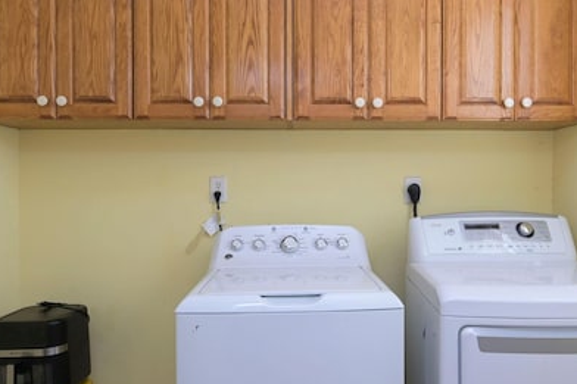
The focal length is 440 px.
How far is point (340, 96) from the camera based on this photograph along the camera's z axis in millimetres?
1620

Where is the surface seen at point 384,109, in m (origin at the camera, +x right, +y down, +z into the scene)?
(0.36, -0.31, 1.61)

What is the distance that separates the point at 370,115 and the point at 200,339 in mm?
973

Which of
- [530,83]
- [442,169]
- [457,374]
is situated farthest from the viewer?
[442,169]

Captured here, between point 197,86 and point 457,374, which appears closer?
point 457,374

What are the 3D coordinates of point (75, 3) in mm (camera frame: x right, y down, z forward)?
(-762, -679, 1627)

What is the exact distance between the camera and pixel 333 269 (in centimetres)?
166

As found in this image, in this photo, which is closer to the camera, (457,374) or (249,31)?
(457,374)

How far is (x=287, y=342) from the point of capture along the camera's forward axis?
1211mm

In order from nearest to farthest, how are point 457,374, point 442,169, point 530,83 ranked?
point 457,374, point 530,83, point 442,169

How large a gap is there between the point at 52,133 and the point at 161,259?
29.0 inches

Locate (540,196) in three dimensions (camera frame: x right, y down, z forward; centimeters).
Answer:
(117, 2, 195)

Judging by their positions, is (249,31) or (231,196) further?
(231,196)

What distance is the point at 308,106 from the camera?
1.63 m

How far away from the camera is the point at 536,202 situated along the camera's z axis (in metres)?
1.95

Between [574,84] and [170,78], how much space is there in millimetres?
1523

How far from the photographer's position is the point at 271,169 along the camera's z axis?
6.47 ft

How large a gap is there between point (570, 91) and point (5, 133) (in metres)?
2.28

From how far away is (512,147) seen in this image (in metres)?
1.95

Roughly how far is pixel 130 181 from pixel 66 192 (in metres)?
0.28

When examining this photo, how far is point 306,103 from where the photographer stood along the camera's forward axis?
1625mm

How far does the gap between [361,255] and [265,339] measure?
685 millimetres

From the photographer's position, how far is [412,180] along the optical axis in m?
1.95
